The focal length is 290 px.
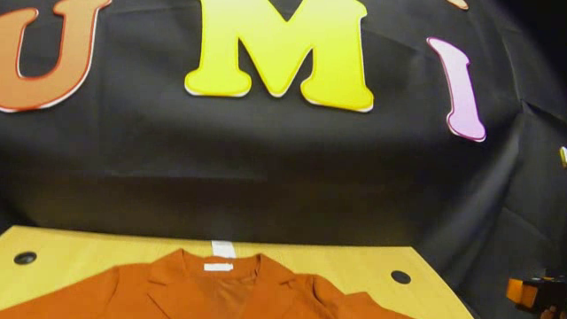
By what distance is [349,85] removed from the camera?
1.697 feet

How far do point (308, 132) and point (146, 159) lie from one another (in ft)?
0.950

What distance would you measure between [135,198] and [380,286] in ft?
1.723

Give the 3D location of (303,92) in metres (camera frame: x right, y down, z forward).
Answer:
(0.042, -0.134, 0.496)

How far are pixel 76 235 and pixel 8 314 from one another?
0.288 metres

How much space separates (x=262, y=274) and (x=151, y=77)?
0.431m

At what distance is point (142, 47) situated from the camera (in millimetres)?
421

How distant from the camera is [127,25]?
407 mm

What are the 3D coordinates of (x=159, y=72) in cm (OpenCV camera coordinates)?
(-19.1, -17.9, 43.4)

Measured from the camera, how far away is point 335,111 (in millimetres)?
517

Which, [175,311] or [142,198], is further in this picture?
[142,198]

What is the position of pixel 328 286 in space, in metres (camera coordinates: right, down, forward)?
(0.093, 0.239, 0.450)

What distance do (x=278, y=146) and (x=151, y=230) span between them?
0.326m

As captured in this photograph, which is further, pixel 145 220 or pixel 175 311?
pixel 145 220

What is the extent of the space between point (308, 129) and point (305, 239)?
27.1 centimetres

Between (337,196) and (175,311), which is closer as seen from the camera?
(175,311)

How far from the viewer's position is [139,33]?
0.416m

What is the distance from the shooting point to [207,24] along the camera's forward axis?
443 millimetres

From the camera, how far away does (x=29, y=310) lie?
230 mm

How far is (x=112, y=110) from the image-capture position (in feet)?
1.367

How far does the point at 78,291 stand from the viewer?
1.017 feet
